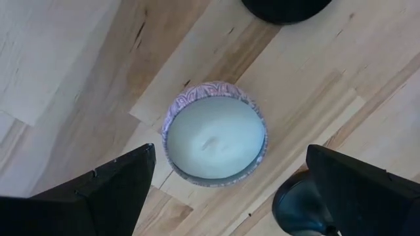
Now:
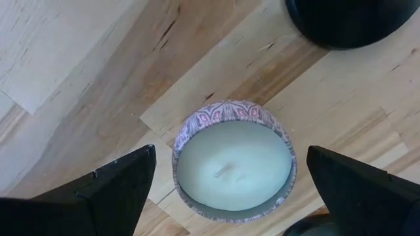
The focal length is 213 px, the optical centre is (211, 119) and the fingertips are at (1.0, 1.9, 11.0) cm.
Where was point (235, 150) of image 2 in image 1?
[215, 123]
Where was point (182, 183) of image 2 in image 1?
[174, 160]
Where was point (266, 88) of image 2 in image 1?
[235, 67]
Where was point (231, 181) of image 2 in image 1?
[217, 152]
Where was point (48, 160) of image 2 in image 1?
[54, 166]
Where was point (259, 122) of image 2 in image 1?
[227, 95]
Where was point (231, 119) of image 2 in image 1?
[204, 97]
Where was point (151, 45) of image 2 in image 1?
[127, 47]
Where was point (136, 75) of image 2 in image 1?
[119, 75]
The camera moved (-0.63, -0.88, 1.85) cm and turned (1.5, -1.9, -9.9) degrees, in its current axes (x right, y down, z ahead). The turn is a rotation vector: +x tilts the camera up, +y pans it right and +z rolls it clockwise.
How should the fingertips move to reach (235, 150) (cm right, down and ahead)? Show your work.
Match in image 1: (215, 123)
Lens distortion: small
With the camera's turn undone = (215, 123) rotated by (-1.5, 1.9, 9.9) degrees = (221, 130)
Shift in y = 130 - 150 = -20 px
Pixels from centre = 130 - 119 = 11 px
Depth = (focal length × move down - pixels from centre × move ahead) / shift = (213 × (-0.88) - 11 × 1.85) / (-20) = (-187.44 - 20.35) / (-20) = -207.79 / (-20) = 10.4 cm
Right of the camera = (x - centre x) × depth / focal length = (235 - 211) × 10.4 / 213 = 1.2 cm
Down from the camera = (y - centre y) × depth / focal length = (150 - 119) × 10.4 / 213 = 1.5 cm
Offset = (right, down, depth) - fingertips = (1.2, 1.5, 10.4) - (1.0, 1.9, 11.0) = (0.2, -0.4, -0.6) cm
Between the fingers? yes
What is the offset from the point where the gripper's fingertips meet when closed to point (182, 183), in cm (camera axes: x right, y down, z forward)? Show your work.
Match in image 1: (174, 160)
Lens distortion: small
With the camera's turn undone = (174, 160) rotated by (-1.5, 1.9, 9.9) degrees = (174, 159)
Shift in y = 159 - 183 = -24 px
Pixels from centre = 159 - 119 = 40 px
Depth = (focal length × move down - pixels from centre × move ahead) / shift = (213 × (-0.88) - 40 × 1.85) / (-24) = (-187.44 - 74) / (-24) = -261.44 / (-24) = 10.9 cm
Right of the camera = (x - centre x) × depth / focal length = (182 - 211) × 10.9 / 213 = -1.5 cm
Down from the camera = (y - centre y) × depth / focal length = (183 - 119) × 10.9 / 213 = 3.3 cm
Offset = (right, down, depth) - fingertips = (-1.5, 3.3, 10.9) - (1.0, 1.9, 11.0) = (-2.5, 1.4, -0.1) cm
Between the fingers? maybe
